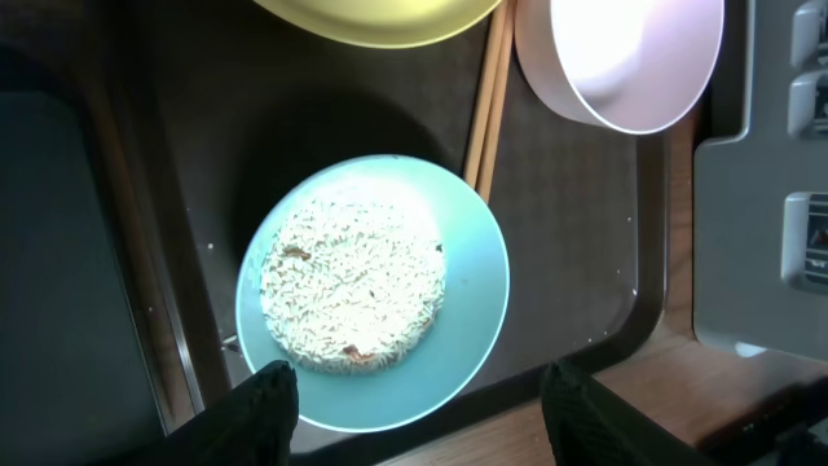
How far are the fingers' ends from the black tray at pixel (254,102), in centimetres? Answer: 15.0 cm.
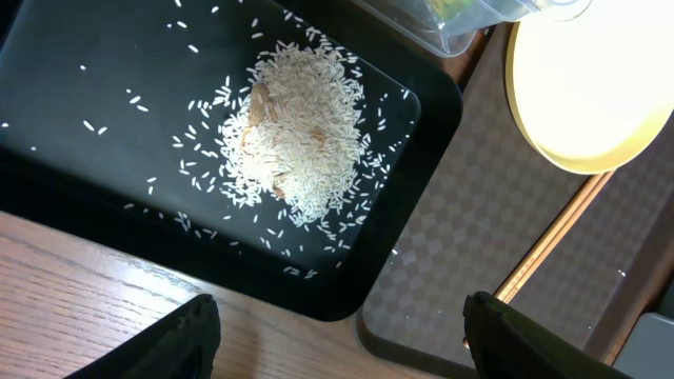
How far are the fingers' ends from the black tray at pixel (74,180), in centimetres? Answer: 20.8 cm.
